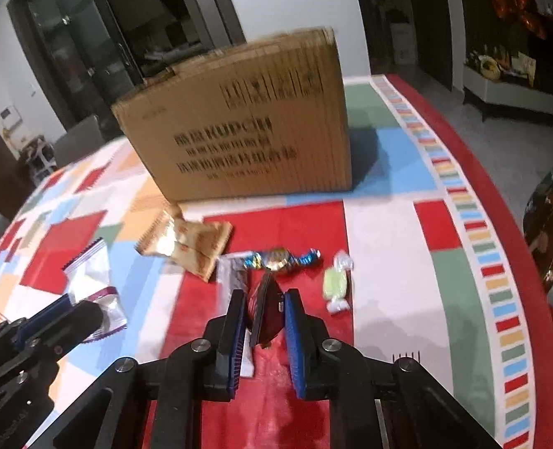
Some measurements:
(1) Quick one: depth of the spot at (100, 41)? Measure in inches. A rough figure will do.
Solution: 41 in.
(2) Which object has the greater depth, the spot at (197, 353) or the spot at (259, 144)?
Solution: The spot at (259, 144).
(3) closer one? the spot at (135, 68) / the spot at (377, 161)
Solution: The spot at (377, 161).
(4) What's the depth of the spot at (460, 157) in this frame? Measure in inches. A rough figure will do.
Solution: 10 in.
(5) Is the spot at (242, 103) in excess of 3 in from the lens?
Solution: Yep.
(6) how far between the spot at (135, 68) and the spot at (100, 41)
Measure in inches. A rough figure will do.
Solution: 14 in.
